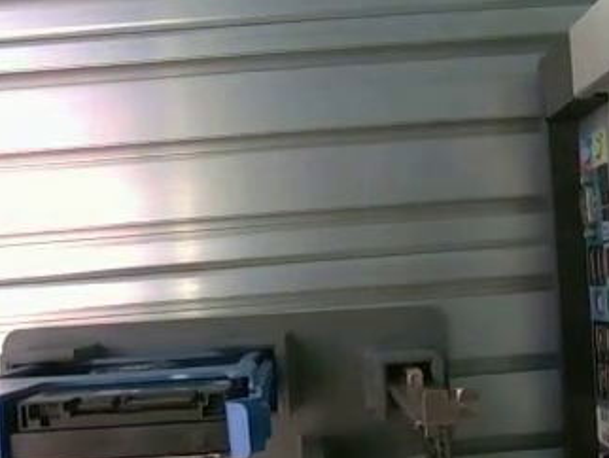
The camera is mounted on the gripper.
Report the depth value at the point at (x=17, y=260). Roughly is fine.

15 in

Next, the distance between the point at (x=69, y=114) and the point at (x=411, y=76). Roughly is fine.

7 in

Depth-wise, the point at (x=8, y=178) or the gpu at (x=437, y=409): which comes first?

The gpu at (x=437, y=409)

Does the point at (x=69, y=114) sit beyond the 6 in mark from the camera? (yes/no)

Yes

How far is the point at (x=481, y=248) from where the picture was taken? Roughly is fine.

15 in

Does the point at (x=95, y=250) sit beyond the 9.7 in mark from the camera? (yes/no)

Yes

